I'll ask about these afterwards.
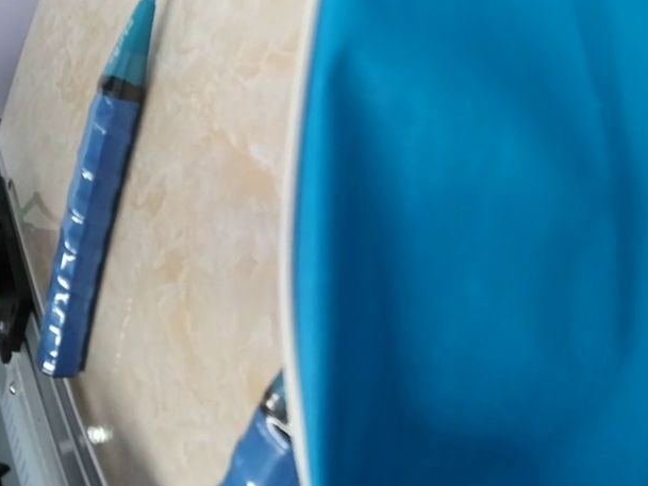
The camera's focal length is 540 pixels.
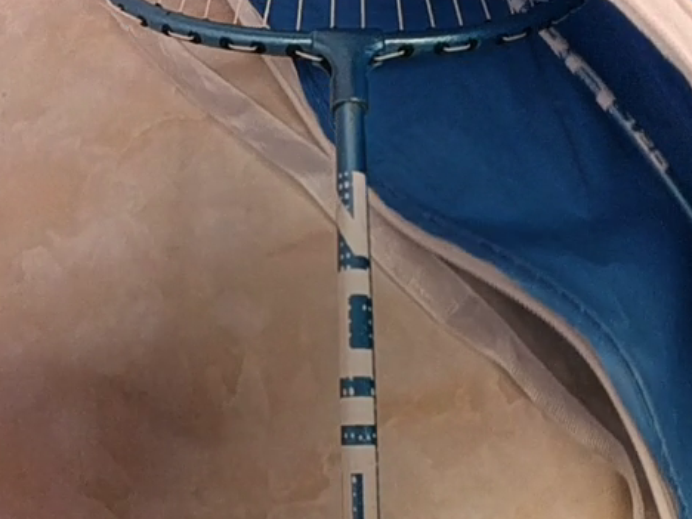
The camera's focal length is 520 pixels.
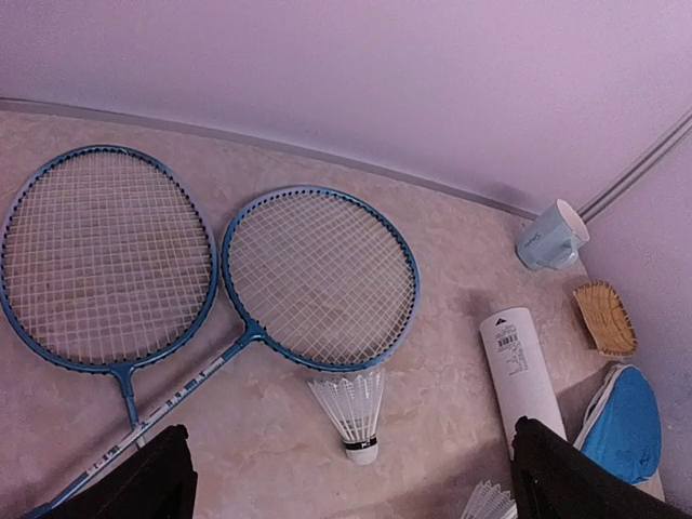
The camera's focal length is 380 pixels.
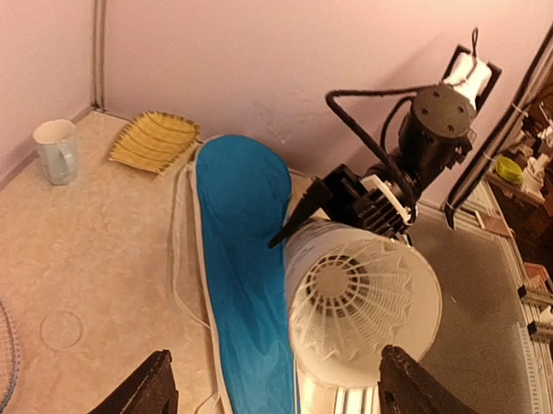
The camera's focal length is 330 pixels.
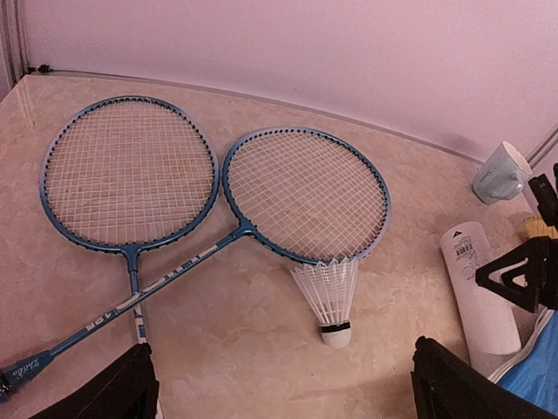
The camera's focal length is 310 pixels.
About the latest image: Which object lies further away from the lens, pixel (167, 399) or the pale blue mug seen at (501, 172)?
Farther: the pale blue mug seen at (501, 172)
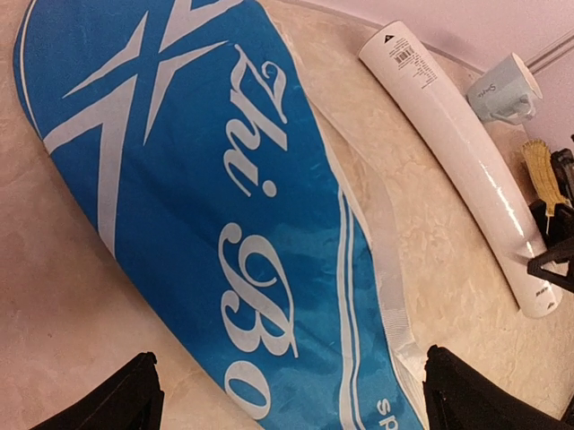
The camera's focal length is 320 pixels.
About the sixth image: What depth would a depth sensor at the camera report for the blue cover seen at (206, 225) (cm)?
Close to 17.0 cm.
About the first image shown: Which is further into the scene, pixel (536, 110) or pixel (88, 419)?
Pixel (88, 419) is deeper.
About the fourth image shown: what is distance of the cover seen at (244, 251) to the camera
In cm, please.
Maybe 54.5 cm.
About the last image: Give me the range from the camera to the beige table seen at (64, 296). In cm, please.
14.5 cm, roughly.
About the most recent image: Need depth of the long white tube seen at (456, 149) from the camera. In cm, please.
It's 29.8 cm away.
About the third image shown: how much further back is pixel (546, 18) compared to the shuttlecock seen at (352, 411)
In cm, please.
7.5 cm, approximately.
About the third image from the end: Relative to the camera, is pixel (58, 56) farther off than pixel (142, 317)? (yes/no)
Yes.
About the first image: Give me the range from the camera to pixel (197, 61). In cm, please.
About 23.0 cm.
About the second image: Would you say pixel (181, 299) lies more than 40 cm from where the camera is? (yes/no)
No.
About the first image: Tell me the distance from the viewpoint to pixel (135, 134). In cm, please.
Roughly 26.6 cm.
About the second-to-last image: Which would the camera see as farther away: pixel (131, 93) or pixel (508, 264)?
Pixel (131, 93), by depth.
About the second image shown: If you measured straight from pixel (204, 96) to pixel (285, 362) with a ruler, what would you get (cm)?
The distance is about 11.3 cm.
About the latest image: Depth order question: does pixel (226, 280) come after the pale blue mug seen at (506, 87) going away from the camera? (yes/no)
No.
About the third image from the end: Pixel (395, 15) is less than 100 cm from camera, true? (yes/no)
Yes.
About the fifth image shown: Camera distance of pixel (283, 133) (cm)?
The camera is 42.3 cm from pixel (283, 133).
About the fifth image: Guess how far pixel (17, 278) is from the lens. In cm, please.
Around 20.0 cm.
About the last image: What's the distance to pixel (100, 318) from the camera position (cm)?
That's 15.2 cm.
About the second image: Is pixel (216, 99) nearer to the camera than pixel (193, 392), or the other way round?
That would be pixel (193, 392).
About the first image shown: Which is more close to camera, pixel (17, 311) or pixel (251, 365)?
Closer: pixel (251, 365)
